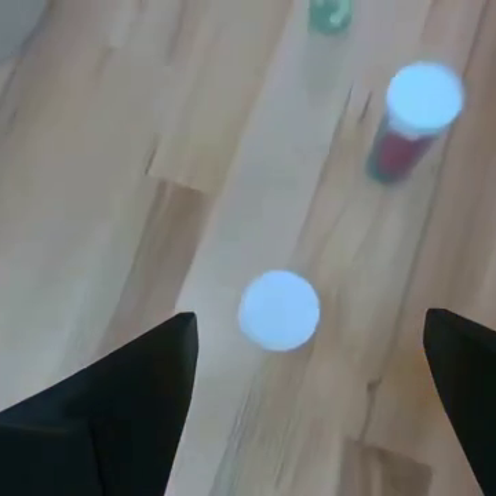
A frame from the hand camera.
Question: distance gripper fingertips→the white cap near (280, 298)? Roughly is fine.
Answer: 4cm.

